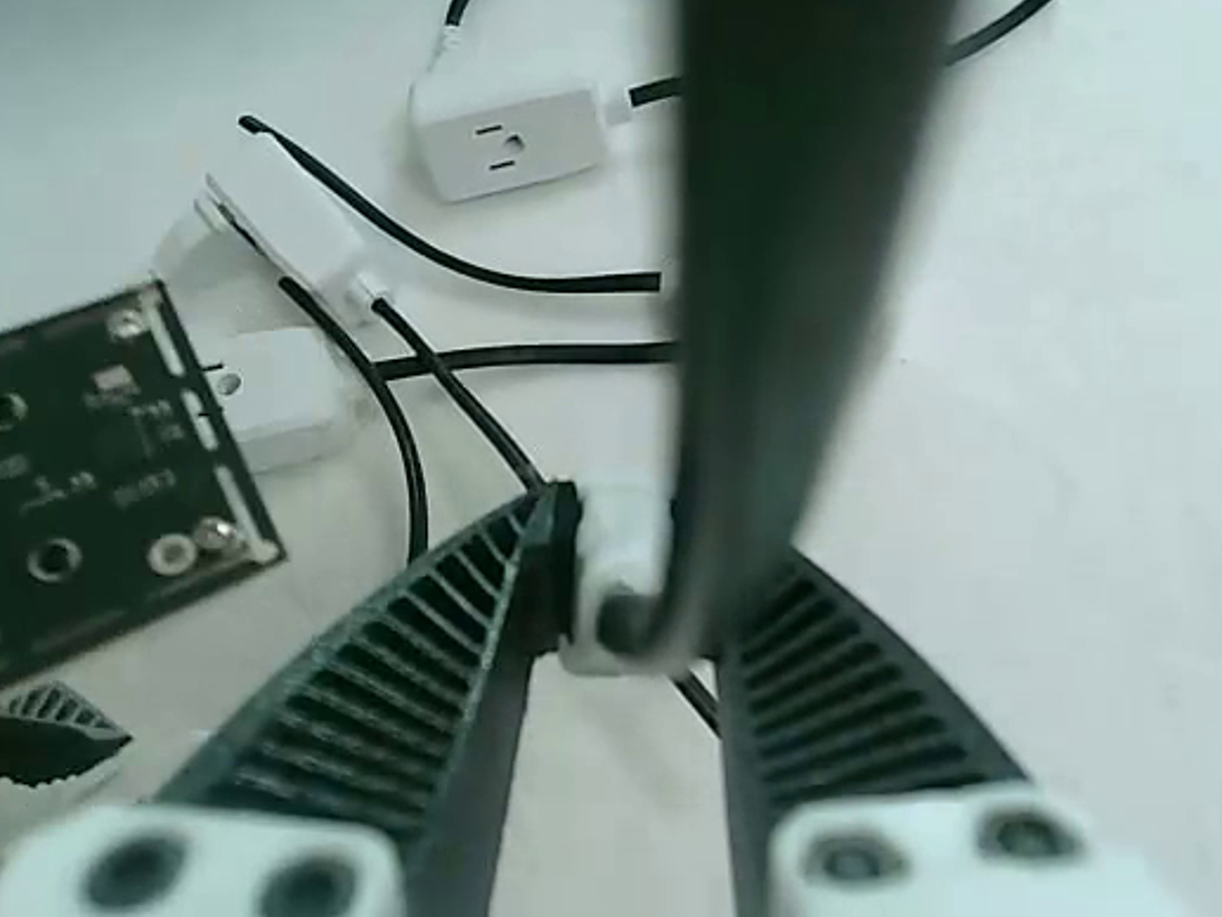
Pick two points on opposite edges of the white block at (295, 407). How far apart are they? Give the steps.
Actual size ≈ 3.2 cm
Opposite edges: (262, 331), (317, 457)
Apparent size = √((317 − 262)² + (457 − 331)²) = 137 px
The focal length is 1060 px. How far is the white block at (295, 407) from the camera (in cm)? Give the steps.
Depth = focal length × actual size ÷ apparent size = 1060 × 3.2 ÷ 137 = 24.8 cm
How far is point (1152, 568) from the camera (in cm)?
22.4
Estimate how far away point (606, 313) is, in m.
0.27
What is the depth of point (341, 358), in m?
0.27
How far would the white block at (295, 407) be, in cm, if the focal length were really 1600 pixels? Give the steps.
Depth = focal length × actual size ÷ apparent size = 1600 × 3.2 ÷ 137 = 37.4 cm
